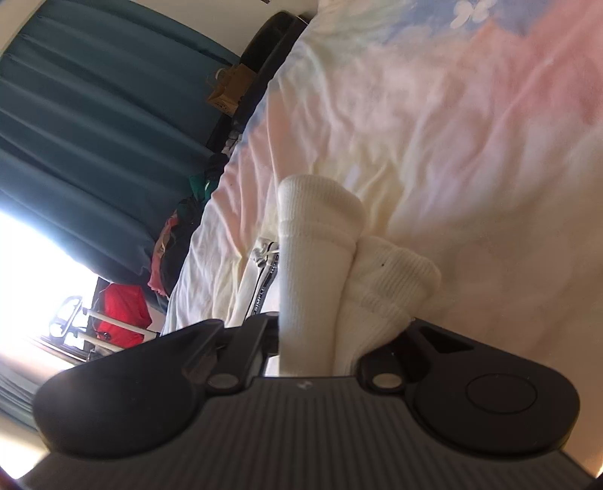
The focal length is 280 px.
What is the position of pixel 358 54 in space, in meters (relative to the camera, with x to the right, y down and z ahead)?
(0.073, -0.255, 0.331)

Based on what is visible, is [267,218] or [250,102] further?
[250,102]

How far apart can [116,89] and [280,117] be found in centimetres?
133.2

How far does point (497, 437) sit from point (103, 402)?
8.3 cm

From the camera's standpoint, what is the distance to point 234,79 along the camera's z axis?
125.8 cm

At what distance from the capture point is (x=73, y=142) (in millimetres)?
1059

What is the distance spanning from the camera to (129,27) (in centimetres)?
103.5

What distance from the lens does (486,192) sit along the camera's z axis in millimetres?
142

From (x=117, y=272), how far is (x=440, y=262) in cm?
156.6

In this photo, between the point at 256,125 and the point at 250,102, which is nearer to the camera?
the point at 256,125

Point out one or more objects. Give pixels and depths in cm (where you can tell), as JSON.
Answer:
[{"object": "white garment", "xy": [256, 287]}, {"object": "pastel bed sheet", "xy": [452, 132], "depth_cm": 17.4}]

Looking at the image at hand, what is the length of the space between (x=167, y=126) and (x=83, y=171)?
537 mm

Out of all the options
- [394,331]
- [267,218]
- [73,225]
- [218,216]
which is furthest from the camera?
[73,225]

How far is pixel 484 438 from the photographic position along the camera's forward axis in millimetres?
35

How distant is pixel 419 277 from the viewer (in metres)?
0.079

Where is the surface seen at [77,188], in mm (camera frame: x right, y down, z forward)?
(-1221, -255, 1107)

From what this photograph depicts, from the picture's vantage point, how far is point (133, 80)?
44.65 inches

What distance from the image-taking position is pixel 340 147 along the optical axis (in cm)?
28.3
